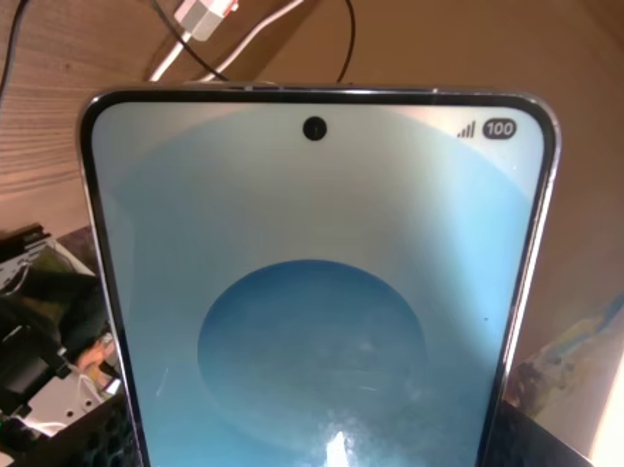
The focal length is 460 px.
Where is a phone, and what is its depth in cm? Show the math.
Location: (319, 215)
Edge pixels: (107, 297), (525, 297)
Size in the image = 525 - 107 = 418 px
Actual size ≈ 7.0 cm
Depth = focal length * actual size / size in the image = 460 * 7.0 / 418 = 7.7 cm
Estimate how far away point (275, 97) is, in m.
0.066
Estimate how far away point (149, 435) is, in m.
0.088
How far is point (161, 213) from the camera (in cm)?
7.3
